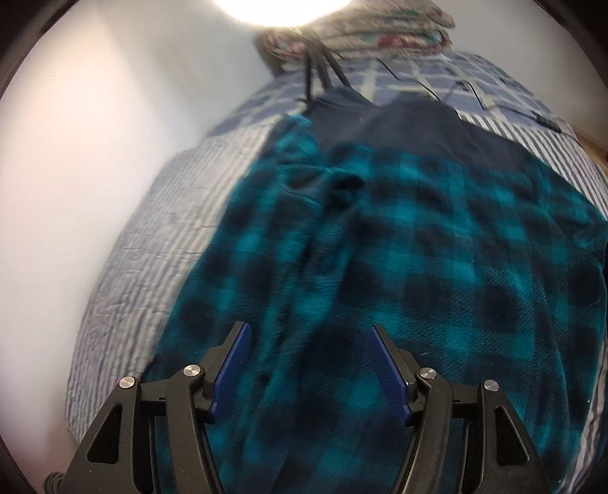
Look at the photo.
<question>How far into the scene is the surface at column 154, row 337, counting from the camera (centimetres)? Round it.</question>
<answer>Roughly 23 centimeters.</answer>
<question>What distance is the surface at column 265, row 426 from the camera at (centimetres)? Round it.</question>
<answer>13 centimeters, roughly.</answer>
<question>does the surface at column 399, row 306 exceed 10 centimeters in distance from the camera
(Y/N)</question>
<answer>Y.</answer>
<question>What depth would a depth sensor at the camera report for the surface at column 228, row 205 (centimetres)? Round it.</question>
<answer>The depth is 25 centimeters.</answer>
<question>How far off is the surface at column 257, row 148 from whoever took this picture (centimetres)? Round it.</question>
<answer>It's 37 centimeters away.</answer>
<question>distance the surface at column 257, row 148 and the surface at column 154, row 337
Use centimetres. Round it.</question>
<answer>It comes to 34 centimeters.</answer>
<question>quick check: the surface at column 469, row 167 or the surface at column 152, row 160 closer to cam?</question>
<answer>Pretty sure it's the surface at column 469, row 167.</answer>
